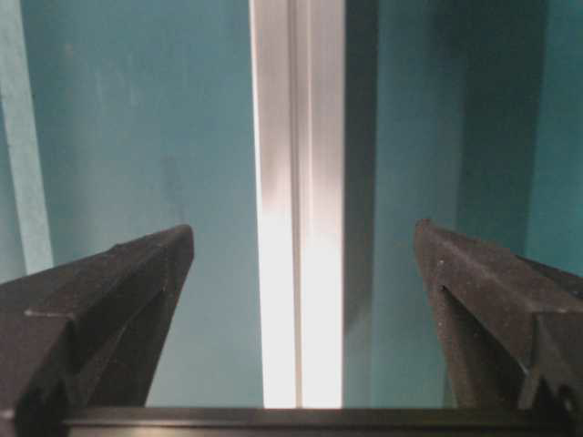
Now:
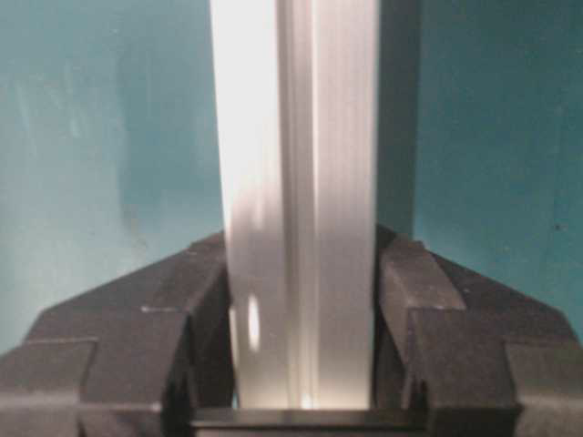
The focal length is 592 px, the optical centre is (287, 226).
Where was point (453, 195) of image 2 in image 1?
[398, 152]
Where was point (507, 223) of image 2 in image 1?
[435, 174]
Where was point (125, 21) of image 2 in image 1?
[180, 28]
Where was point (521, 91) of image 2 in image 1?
[443, 82]
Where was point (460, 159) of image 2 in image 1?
[403, 128]
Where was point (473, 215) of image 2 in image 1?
[411, 167]
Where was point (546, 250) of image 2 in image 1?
[462, 194]
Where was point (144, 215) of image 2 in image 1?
[186, 161]
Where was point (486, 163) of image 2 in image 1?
[421, 131]
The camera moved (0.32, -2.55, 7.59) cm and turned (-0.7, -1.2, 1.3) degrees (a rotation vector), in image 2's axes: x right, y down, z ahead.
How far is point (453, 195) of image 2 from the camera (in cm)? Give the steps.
In image 1: (398, 152)
Lens distortion: small
Corrected for the turn = (398, 152) rotated by (0.7, 1.2, -1.3) degrees = (409, 142)
Shift in y = 142 - 195 = -53 px
Pixels from centre = 142 - 226 = -84 px
Depth = (focal length * move down - pixels from centre * move ahead) / shift = (592 * (-2.55) - (-84) * 7.59) / (-53) = (-1509.6 - (-637.56)) / (-53) = -872.04 / (-53) = 16.5 cm
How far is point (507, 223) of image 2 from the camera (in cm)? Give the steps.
In image 1: (435, 174)
Lens distortion: small
Corrected for the turn = (435, 174) rotated by (0.7, 1.2, -1.3) degrees = (447, 163)
Shift in x = 447 - 507 = -60 px
Pixels from centre = 447 - 287 = 160 px
Depth = (focal length * move right - pixels from centre * move ahead) / shift = (592 * 0.32 - 160 * 7.59) / (-60) = (189.44 - 1214.4) / (-60) = -1024.96 / (-60) = 17.1 cm
